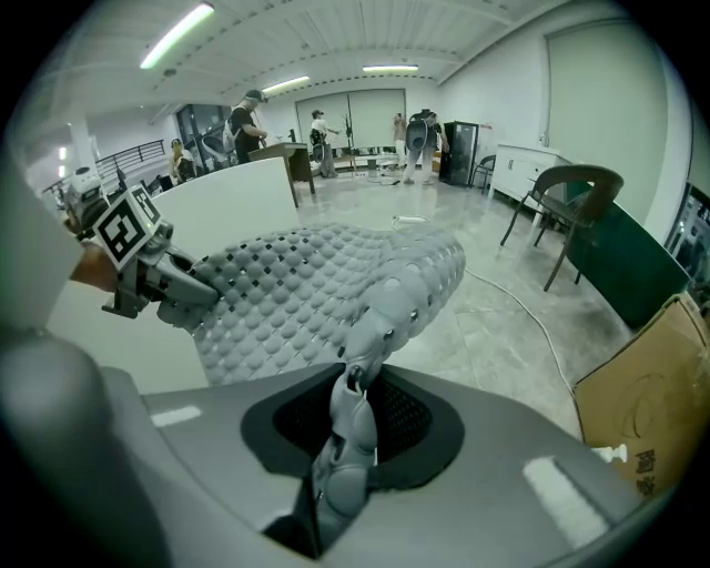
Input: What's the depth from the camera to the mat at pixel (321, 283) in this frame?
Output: 0.194m
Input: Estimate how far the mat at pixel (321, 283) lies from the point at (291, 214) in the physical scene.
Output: 1.012m
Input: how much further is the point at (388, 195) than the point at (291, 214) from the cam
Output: 0.891m
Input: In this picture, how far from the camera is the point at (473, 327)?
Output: 0.522m
